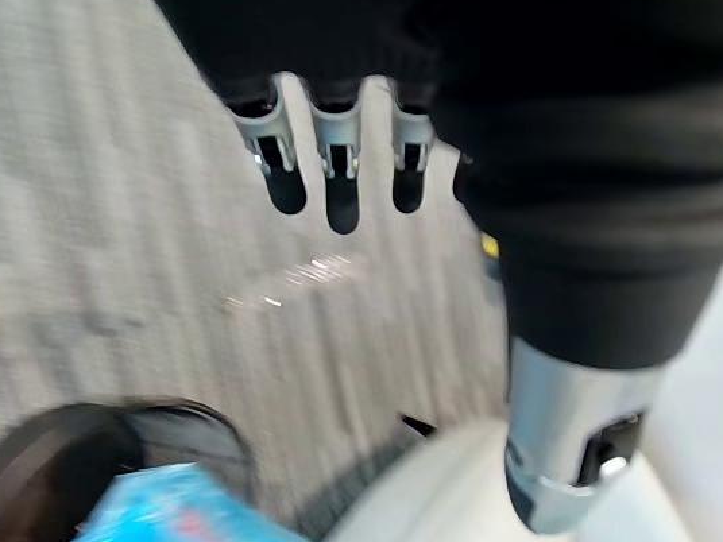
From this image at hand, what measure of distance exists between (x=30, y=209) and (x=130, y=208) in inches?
4.19

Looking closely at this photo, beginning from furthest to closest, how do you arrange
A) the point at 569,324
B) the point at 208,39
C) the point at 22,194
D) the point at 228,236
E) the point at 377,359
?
the point at 377,359, the point at 228,236, the point at 22,194, the point at 208,39, the point at 569,324

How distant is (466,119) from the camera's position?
0.181 feet

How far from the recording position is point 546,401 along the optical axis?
60 mm

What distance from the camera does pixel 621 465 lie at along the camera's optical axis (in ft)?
0.208

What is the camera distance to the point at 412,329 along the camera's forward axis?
1.030 m

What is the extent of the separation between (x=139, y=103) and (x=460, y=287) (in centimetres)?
94.3

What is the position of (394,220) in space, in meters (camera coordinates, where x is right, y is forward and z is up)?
(0.084, 1.021, 0.126)

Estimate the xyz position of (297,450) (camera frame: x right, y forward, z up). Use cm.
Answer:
(-11.7, 73.5, -33.1)

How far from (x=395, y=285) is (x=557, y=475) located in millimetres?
933

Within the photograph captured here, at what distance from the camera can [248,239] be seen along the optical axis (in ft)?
2.323

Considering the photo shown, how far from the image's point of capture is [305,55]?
73 mm

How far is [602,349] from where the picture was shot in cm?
5.2

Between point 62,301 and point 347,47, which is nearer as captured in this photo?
point 347,47

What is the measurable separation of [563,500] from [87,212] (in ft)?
2.008

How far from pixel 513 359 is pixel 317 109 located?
0.098 meters

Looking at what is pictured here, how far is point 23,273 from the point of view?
0.483 metres

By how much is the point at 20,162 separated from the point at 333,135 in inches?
20.71

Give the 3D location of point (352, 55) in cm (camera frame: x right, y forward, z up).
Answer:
(-0.1, 6.9, 3.5)

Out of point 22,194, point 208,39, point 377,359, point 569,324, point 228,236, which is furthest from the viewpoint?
point 377,359

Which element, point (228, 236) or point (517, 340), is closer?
point (517, 340)

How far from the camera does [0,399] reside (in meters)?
0.452
